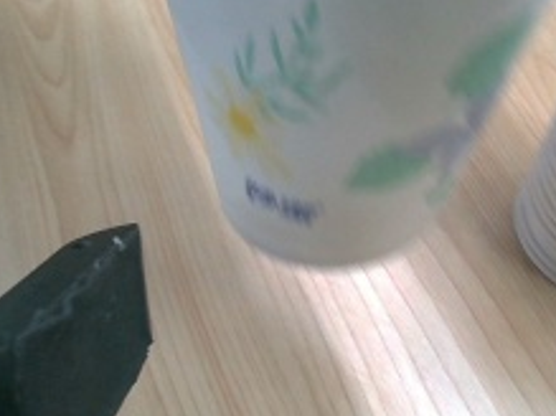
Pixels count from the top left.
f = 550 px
Which is farther away in this picture, the surface at (529,72) or the surface at (229,353)?
the surface at (529,72)
Which is farther away in this picture, the surface at (503,310) or the surface at (318,260)?
the surface at (503,310)
Which is farther away in this picture, the surface at (552,219) or the surface at (265,3)?
the surface at (552,219)
Tell me the distance from the camera to the surface at (448,29). A rough figure will do.
8 cm
Tell me how far it is between the surface at (229,353) and the surface at (552,219). A rough figure will do.
12 cm
Calculate the distance from the surface at (503,310) to the surface at (448,29). A rough figure will do.
14 cm
